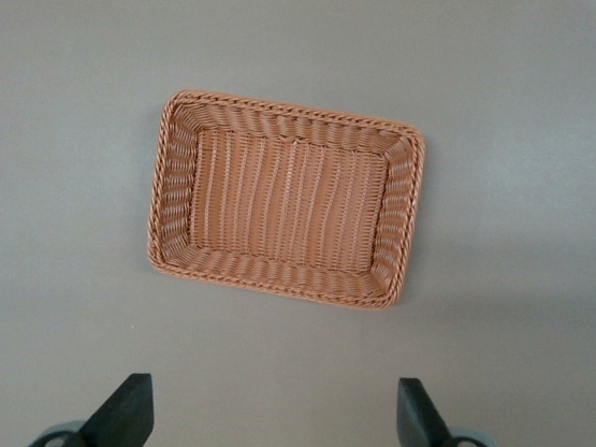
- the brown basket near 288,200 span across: 13.6 inches.
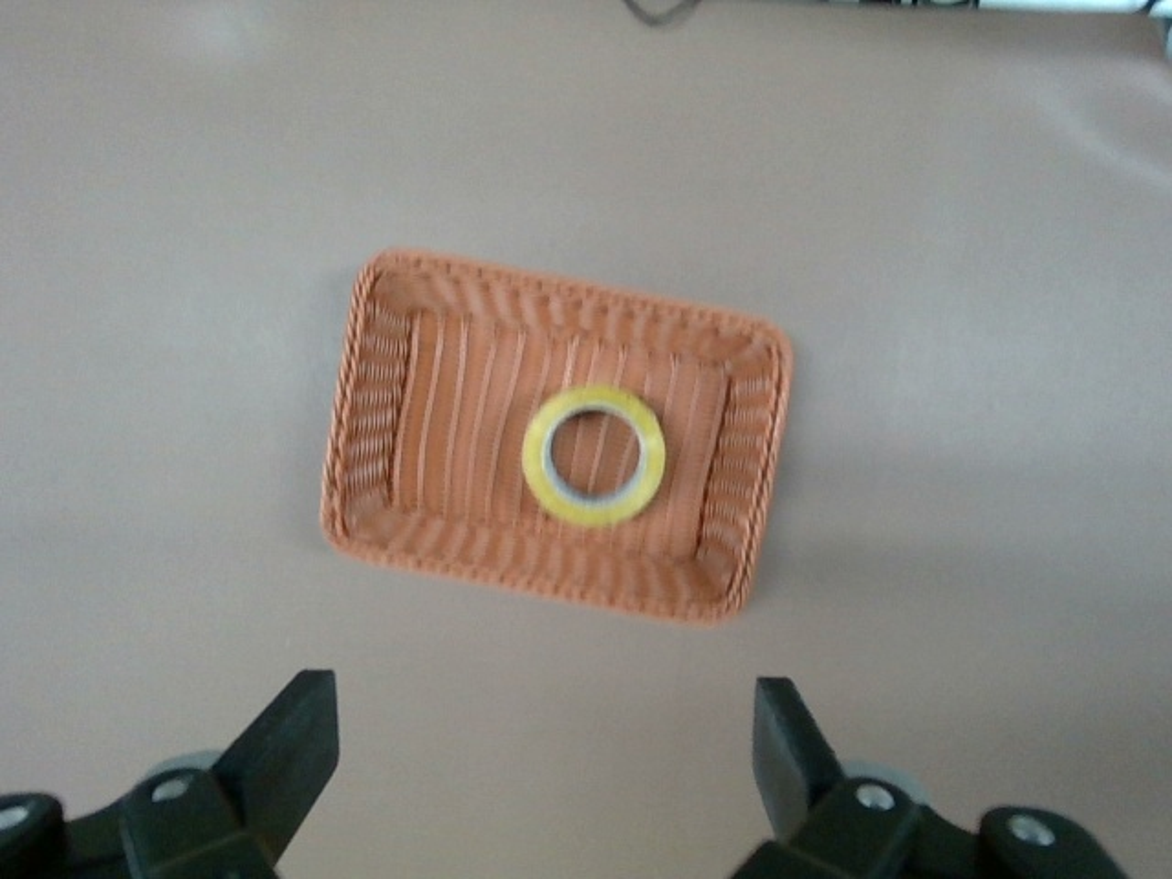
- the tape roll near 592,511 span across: 4.6 inches.
